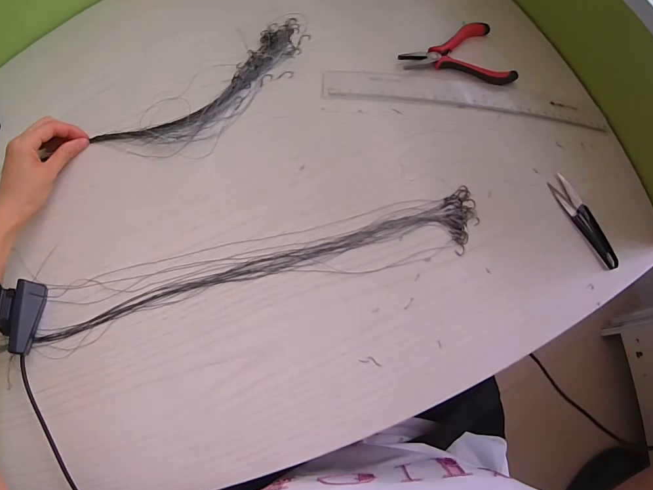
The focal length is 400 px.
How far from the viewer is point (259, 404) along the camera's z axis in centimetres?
29.0

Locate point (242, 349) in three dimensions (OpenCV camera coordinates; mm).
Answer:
(-65, 81, 302)

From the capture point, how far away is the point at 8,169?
28.1 cm

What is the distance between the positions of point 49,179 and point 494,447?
0.567m

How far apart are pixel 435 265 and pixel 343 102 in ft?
0.549

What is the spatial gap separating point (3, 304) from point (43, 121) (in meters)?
0.182

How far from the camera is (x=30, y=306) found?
0.946 ft

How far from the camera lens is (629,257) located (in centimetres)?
31.0

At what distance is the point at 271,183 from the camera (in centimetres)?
33.6

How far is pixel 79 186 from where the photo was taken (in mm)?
340

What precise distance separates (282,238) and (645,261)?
360 mm

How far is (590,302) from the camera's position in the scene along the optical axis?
304mm

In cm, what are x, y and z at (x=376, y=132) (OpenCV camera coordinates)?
(4.6, -10.0, 34.6)

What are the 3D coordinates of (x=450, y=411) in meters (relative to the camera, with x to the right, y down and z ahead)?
(0.157, 0.200, 0.451)

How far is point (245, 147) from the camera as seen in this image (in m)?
0.347

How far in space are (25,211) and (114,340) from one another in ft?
0.488

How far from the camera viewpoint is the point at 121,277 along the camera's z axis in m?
0.318
